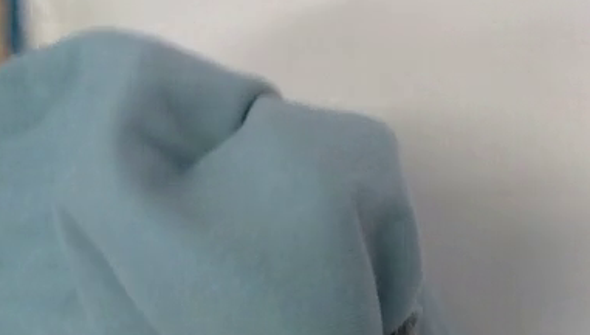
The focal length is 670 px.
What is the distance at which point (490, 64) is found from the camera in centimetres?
39.3

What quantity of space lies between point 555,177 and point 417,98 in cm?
10.3

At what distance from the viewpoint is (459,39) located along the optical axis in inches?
16.12

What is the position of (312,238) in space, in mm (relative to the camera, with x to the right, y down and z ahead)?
(4, 14, 130)

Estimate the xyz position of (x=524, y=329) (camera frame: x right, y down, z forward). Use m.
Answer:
(0.124, 0.087, 0.343)

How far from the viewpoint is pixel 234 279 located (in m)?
0.13

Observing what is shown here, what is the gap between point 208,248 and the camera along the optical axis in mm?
138

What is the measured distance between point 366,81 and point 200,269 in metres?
0.32

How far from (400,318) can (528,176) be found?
0.26 m

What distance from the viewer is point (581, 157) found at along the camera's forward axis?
1.138 ft

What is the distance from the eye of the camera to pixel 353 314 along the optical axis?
118 mm

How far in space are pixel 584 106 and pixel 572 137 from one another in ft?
0.06

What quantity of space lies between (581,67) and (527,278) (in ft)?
0.39

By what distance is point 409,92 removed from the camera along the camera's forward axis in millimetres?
422

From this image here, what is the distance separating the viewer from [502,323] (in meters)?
0.35

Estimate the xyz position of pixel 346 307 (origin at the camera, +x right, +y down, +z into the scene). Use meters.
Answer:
(0.009, 0.025, 0.119)

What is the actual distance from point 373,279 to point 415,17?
13.08 inches

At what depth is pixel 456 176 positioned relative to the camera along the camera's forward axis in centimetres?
39.0
